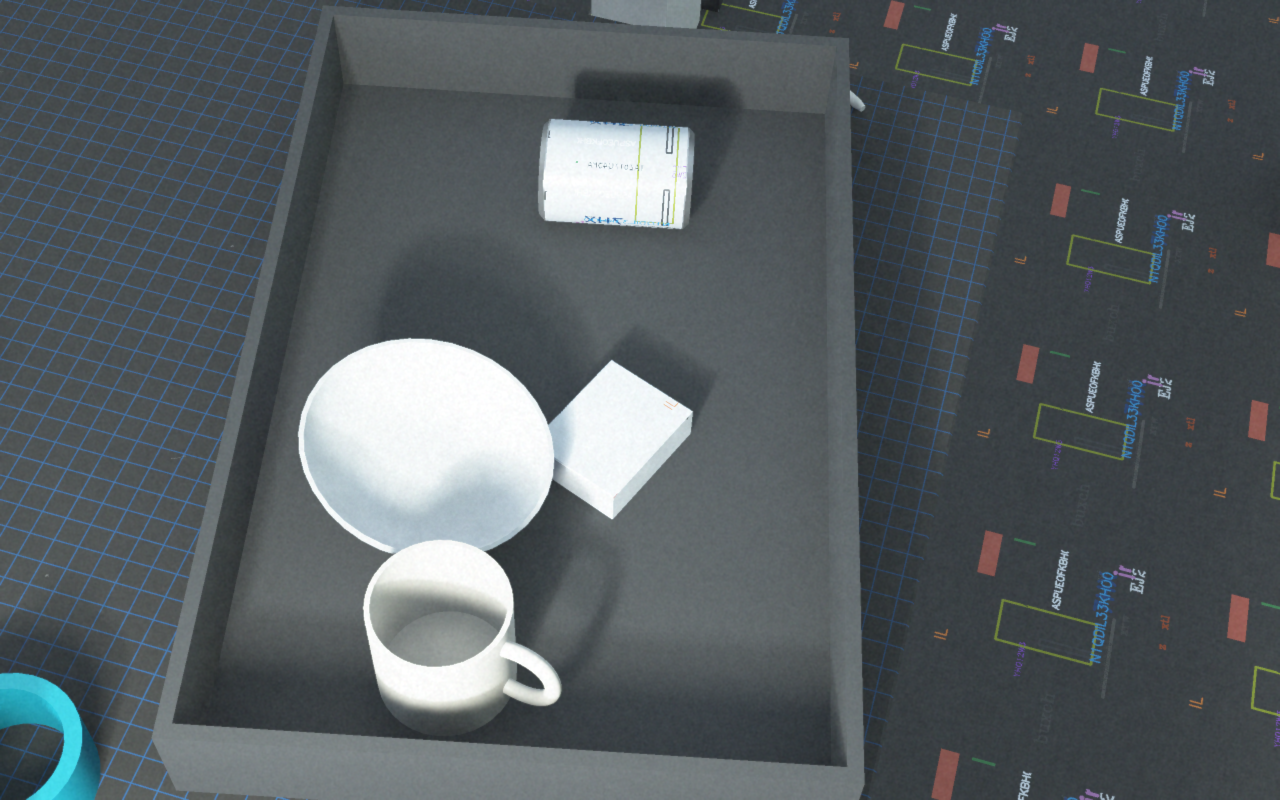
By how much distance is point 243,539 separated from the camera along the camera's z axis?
1.126m

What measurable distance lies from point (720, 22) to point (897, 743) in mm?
1243

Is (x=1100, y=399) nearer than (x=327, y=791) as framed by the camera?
No

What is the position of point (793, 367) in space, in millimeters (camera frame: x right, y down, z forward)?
(108, -23, 1226)

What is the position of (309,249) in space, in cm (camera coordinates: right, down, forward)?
(-24.2, -11.0, 127.3)

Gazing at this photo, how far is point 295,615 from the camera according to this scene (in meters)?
1.100

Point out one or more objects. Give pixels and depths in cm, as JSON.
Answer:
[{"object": "can", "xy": [616, 173], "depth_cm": 123.9}, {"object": "mug", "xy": [448, 627], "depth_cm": 109.4}]

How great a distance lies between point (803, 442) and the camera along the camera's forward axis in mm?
1189

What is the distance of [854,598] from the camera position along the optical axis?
3.407 ft

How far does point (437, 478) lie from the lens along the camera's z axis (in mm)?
1124

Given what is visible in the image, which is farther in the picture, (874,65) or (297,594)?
(874,65)

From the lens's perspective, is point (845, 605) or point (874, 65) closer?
point (845, 605)

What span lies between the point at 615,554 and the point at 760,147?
15.02 inches

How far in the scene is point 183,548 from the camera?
3.704ft

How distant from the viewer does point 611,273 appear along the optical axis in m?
1.270

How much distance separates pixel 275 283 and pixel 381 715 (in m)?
0.306

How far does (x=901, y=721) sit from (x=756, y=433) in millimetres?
985

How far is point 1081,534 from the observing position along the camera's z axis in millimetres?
2238
